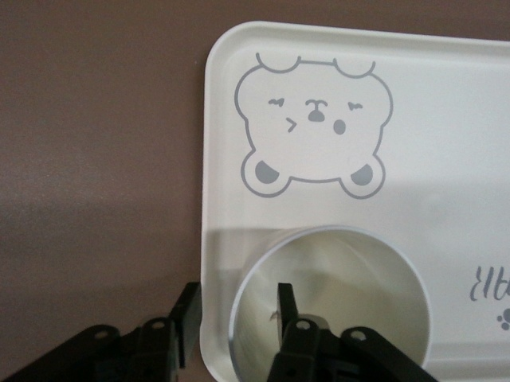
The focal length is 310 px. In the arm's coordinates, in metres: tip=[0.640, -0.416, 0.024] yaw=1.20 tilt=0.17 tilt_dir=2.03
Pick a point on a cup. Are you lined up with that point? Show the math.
Cup: pixel (351, 278)
Where the gripper would land: (238, 311)
Gap right in the picture ≈ 0.070 m
Gap up in the picture ≈ 0.010 m
Picture right, in the arm's axes = (cos(yaw), sin(yaw)) = (cos(1.20), sin(1.20)) = (0.362, 0.932)
Picture up, in the arm's axes = (-sin(yaw), cos(yaw)) = (-0.932, 0.362)
Move = gap right × picture right + gap up × picture up = 0.070 × (0.362, 0.932) + 0.010 × (-0.932, 0.362) = (0.016, 0.069) m
Goal = tip + move = (0.640, -0.416) + (0.016, 0.069) = (0.656, -0.347) m
Length of the move = √(0.016² + 0.069²) = 0.071 m
Lined up (within 0.02 m)? 0.071 ≥ 0.02, so no
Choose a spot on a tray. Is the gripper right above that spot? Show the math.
Tray: pixel (376, 131)
Where the gripper would land: (238, 311)
Gap right in the picture ≈ 0.094 m
Gap up in the picture ≈ 0.102 m
Picture right, in the arm's axes = (cos(yaw), sin(yaw)) = (cos(1.20), sin(1.20)) = (0.362, 0.932)
Picture up, in the arm's axes = (-sin(yaw), cos(yaw)) = (-0.932, 0.362)
Move = gap right × picture right + gap up × picture up = 0.094 × (0.362, 0.932) + 0.102 × (-0.932, 0.362) = (-0.061, 0.125) m
Goal = tip + move = (0.640, -0.416) + (-0.061, 0.125) = (0.579, -0.291) m
Length of the move = √((-0.061)² + 0.125²) = 0.139 m
Lined up (within 0.02 m)? 0.139 ≥ 0.02, so no
